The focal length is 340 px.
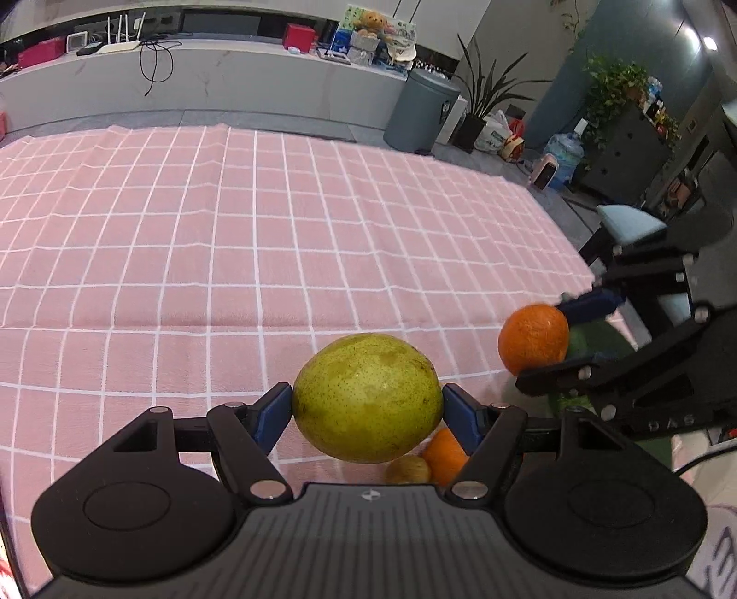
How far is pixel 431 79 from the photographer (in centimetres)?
126.3

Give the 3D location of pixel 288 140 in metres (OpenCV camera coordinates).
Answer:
(-0.118, -0.239, 0.441)

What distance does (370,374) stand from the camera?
12.5cm

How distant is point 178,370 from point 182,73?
4.913 ft

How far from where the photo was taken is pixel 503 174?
6.093ft

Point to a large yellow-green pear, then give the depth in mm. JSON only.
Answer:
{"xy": [367, 397], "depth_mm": 121}

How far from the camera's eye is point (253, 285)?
0.887 feet

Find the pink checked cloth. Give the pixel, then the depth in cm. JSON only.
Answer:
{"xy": [276, 239], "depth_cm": 31.2}

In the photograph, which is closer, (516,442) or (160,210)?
(516,442)

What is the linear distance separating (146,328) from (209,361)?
5.7cm

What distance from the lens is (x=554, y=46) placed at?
4.898 ft

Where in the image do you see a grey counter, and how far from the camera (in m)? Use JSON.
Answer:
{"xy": [230, 78], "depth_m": 1.157}

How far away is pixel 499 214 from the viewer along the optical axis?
0.52 m

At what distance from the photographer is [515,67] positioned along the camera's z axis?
64.14 inches

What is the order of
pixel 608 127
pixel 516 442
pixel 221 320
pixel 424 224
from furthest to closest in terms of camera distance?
pixel 608 127 > pixel 424 224 > pixel 221 320 > pixel 516 442

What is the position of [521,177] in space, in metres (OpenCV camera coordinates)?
(0.977, -0.847, 1.963)

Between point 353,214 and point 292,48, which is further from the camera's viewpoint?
point 292,48

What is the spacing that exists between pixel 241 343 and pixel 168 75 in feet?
4.91

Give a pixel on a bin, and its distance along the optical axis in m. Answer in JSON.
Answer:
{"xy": [422, 110], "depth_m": 1.352}

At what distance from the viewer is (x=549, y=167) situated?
178.9 centimetres

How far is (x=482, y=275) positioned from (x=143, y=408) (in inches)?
14.26
